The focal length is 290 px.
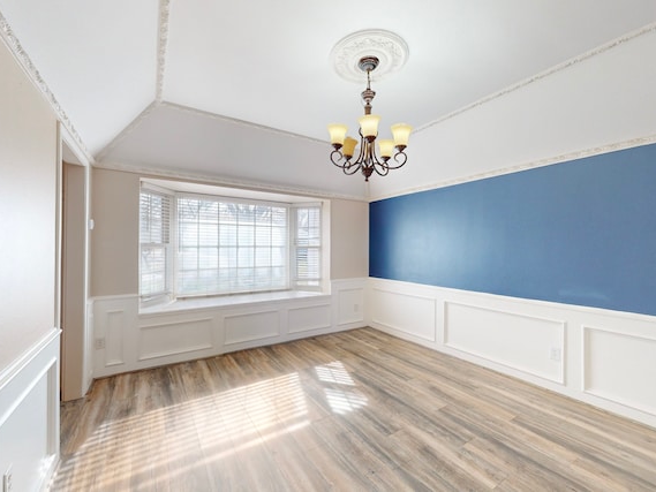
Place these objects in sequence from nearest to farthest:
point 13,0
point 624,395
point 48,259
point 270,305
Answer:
1. point 13,0
2. point 48,259
3. point 624,395
4. point 270,305

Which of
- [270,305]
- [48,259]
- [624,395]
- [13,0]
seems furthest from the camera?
[270,305]

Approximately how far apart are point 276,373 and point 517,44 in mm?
3427

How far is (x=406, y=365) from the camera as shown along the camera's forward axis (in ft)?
10.8

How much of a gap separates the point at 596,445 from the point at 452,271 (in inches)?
78.4

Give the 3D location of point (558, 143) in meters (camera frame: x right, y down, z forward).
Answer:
(2.09, -0.93, 2.63)

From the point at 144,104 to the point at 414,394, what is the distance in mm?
3544

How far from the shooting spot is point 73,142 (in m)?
2.10

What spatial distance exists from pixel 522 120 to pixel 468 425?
2.61 metres

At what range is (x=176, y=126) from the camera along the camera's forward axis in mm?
2847

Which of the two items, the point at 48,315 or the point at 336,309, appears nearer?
the point at 48,315

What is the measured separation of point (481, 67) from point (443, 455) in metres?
2.72

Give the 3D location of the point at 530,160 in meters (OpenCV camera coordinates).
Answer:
(2.02, -0.85, 2.90)

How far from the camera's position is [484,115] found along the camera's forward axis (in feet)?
8.95

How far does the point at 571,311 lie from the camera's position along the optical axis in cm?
267

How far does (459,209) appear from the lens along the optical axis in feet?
11.8

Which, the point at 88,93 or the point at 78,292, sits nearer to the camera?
the point at 88,93

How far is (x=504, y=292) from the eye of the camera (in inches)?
125

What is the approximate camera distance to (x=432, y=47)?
194cm

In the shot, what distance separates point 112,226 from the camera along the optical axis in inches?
114

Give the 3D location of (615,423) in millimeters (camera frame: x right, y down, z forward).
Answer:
(2227, 1379, 2256)

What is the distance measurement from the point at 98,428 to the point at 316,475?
167 cm

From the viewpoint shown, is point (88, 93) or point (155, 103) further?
point (155, 103)
